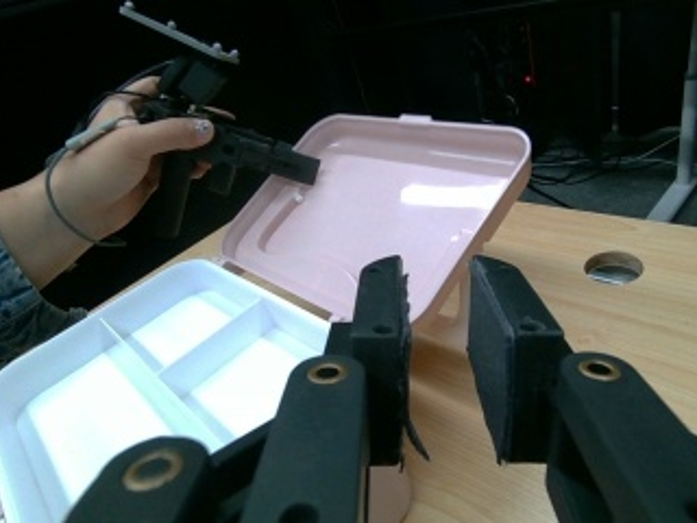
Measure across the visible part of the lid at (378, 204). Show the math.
Real size ≈ 16.3 cm
Endpoints: (310, 299), (438, 123)
Size in pixels = √((438 - 310)² + (299 - 123)²) = 218 px
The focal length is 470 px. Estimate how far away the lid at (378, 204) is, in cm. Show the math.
Distance = focal length × real size / size in pixels = 470 × 16.3 / 218 = 35.1 cm
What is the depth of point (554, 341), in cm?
7.4
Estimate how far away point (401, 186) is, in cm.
36.5
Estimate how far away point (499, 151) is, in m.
0.33
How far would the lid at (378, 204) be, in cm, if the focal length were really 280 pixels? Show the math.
Distance = focal length × real size / size in pixels = 280 × 16.3 / 218 = 20.9 cm
